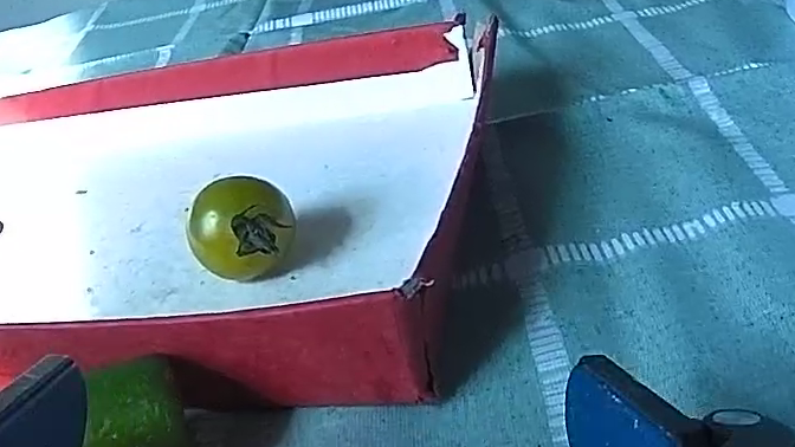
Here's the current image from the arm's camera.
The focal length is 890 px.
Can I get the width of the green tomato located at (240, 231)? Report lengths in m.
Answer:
0.033 m
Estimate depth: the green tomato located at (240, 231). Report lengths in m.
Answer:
0.271 m
